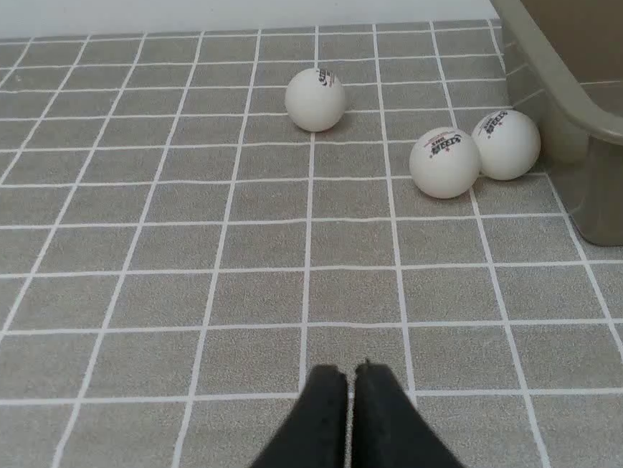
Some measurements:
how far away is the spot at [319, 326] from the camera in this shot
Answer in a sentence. The spot at [319, 326] sits about 301 mm away.
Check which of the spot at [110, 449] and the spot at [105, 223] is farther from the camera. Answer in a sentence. That would be the spot at [105, 223].
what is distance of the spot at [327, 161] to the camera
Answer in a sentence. It's about 402 mm away.
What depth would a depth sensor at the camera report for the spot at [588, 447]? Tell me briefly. About 250 mm from the camera.
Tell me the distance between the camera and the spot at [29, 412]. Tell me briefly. Looks like 271 mm.
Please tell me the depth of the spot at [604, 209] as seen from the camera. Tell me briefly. About 309 mm from the camera.
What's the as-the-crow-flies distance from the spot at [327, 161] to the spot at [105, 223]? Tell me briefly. Looks like 135 mm.
